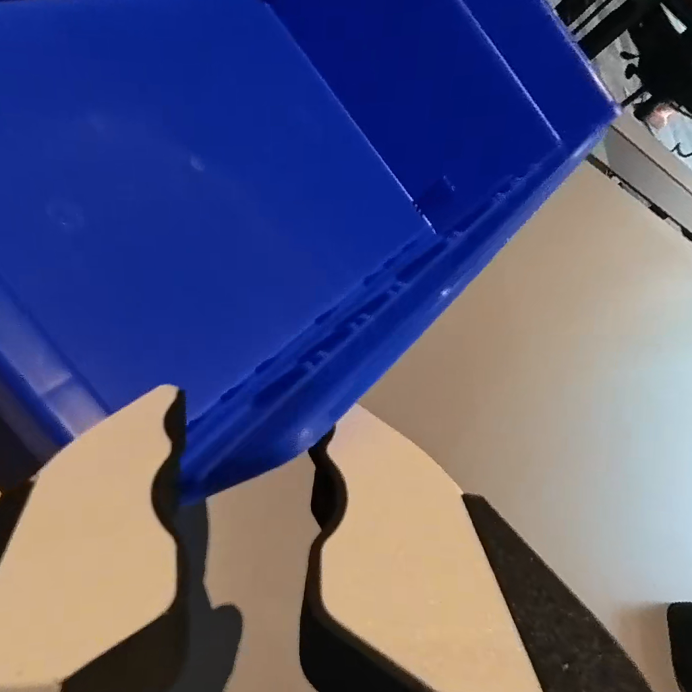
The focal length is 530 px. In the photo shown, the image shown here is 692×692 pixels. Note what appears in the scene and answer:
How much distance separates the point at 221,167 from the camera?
0.863ft

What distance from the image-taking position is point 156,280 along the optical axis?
0.695ft

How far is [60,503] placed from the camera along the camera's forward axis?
7.6 cm

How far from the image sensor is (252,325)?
0.769 ft

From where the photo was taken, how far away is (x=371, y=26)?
32.6 cm

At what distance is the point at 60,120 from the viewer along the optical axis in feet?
0.70

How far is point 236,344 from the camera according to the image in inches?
8.83

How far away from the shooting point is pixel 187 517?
0.17m

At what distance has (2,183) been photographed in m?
0.19
